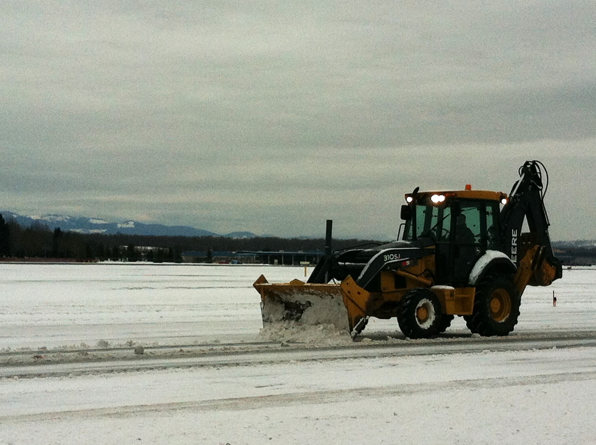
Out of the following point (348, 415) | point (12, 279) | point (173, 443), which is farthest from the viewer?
point (12, 279)

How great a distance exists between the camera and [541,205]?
1607cm

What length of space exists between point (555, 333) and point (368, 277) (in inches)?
186

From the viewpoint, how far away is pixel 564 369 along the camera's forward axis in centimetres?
1091

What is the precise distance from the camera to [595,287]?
41.4 meters

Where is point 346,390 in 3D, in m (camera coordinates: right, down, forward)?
(0.53, 1.83, 8.95)

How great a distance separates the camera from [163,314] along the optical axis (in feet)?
65.8

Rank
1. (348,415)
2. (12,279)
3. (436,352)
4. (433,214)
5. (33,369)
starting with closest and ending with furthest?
(348,415)
(33,369)
(436,352)
(433,214)
(12,279)

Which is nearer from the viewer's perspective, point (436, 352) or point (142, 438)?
point (142, 438)

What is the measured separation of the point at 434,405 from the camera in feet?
26.6

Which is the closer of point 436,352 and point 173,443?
point 173,443

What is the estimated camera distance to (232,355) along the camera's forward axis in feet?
38.9

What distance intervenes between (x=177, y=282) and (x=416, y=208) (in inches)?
1016

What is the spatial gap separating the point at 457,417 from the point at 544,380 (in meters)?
2.76

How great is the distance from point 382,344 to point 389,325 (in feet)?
14.1

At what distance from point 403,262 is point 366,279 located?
849 mm

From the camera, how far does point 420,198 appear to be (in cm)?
1496

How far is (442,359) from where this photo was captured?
11.6m

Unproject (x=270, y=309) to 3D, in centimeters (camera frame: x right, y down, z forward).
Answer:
(-50, 156, 1475)

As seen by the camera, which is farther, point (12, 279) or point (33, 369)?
point (12, 279)

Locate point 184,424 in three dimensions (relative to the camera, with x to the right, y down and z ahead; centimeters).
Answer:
(-98, 174, 706)

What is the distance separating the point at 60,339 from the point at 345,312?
5.03 metres

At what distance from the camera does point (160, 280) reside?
4099 centimetres
